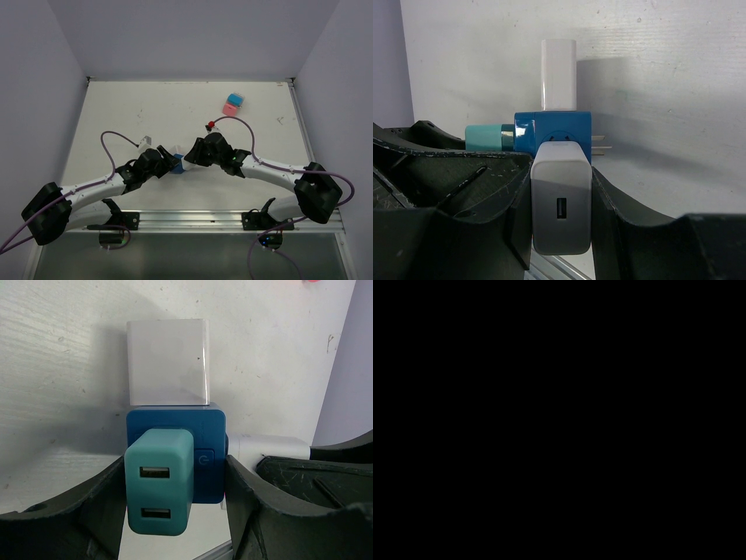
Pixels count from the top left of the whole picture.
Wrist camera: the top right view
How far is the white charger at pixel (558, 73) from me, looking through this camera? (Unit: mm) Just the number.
177

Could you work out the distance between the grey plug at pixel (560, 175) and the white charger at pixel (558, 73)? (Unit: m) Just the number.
0.094

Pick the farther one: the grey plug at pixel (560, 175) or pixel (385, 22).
pixel (385, 22)

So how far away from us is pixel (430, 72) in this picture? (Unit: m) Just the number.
0.453

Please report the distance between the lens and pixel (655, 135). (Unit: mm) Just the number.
198

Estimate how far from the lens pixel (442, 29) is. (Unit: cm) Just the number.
39.3

